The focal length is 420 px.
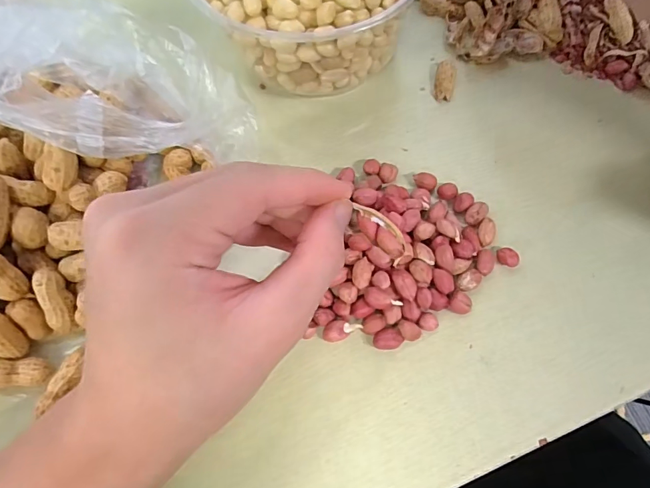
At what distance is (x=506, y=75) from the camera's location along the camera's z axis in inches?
10.64

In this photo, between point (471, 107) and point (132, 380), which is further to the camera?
point (471, 107)

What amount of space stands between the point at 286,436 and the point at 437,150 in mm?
179

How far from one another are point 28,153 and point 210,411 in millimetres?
174

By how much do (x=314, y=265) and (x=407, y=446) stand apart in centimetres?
10.2

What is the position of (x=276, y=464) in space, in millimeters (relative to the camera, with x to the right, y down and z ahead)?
(-21, 100, 195)

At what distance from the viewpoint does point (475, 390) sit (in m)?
0.198

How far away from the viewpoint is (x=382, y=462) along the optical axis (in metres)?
0.191

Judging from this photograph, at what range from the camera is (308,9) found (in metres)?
0.212

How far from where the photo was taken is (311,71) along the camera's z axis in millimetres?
242

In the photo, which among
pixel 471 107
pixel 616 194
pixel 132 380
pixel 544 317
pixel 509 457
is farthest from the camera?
pixel 471 107

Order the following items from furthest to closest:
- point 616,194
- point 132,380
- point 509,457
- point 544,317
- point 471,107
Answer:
point 471,107, point 616,194, point 544,317, point 509,457, point 132,380

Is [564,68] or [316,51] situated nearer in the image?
[316,51]

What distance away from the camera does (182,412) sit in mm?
146

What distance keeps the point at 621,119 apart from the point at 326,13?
191 mm

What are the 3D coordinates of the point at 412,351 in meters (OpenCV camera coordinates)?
(0.044, 0.054, 0.208)

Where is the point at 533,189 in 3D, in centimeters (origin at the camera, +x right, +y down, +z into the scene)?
(12.1, -3.2, 23.5)

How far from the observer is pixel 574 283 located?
0.214 meters

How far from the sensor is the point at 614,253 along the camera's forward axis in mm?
218

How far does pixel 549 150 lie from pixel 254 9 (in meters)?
0.183

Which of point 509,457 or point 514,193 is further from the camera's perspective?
point 514,193

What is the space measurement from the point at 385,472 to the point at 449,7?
0.292 meters

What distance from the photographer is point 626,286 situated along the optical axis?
0.212m
